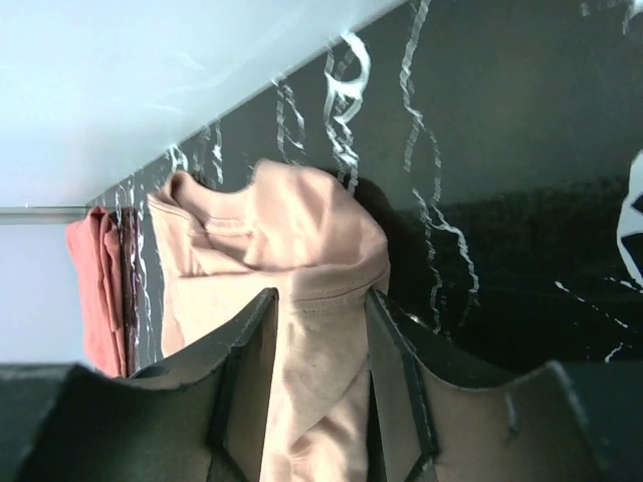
Where along the depth axis is the spot at pixel 584,119, counting from the camera, in centimeters? Reply in plain English.

The depth is 10.1 cm.

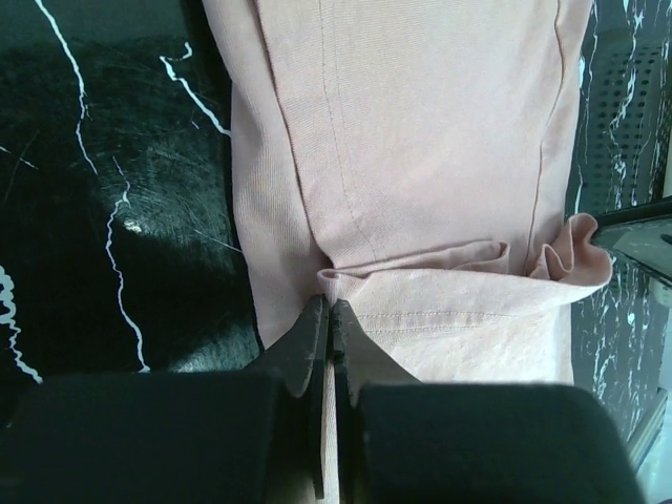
Where along the depth axis is the spot at pixel 211,82, counting from the camera, in centimeters? Reply in plain English.

The depth is 12.6 cm.

